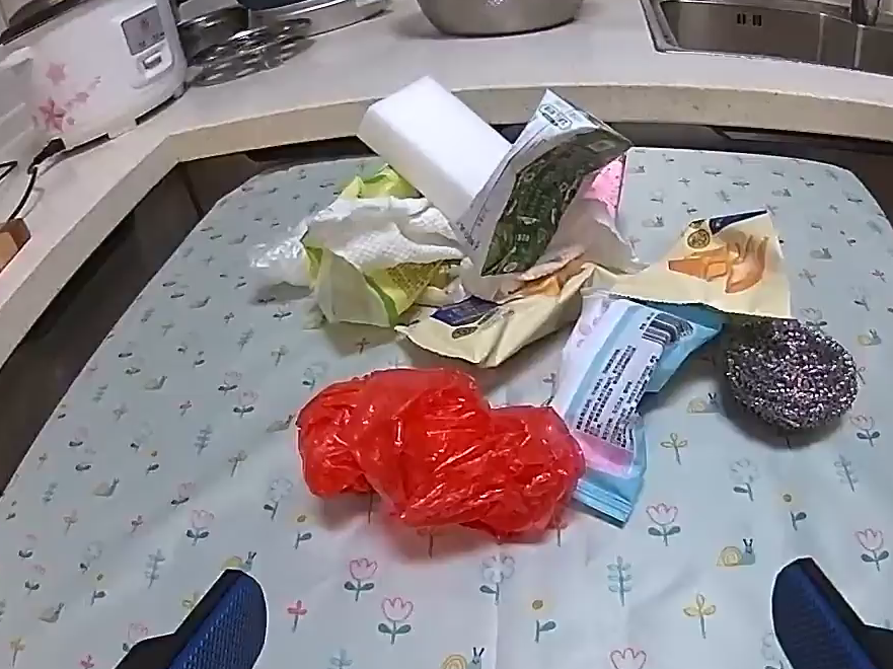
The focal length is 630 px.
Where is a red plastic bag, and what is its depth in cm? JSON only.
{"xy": [419, 438], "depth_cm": 26.2}
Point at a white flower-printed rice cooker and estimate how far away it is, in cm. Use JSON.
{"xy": [97, 41], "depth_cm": 55.4}
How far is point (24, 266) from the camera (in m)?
0.45
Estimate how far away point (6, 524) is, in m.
0.33
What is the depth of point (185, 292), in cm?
50.3
